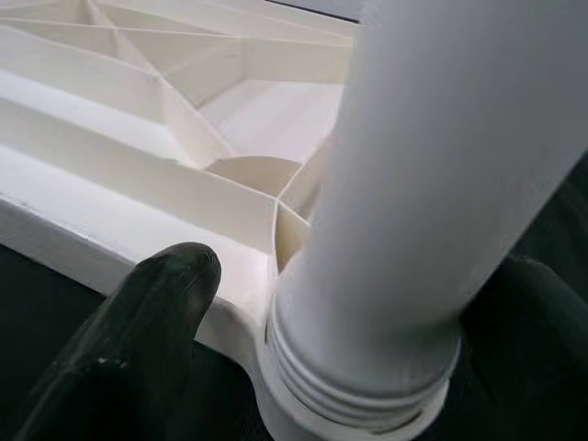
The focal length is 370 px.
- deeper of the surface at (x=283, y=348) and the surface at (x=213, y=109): surface at (x=213, y=109)
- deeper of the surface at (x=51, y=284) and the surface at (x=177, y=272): surface at (x=51, y=284)
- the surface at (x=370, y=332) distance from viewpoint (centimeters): 7
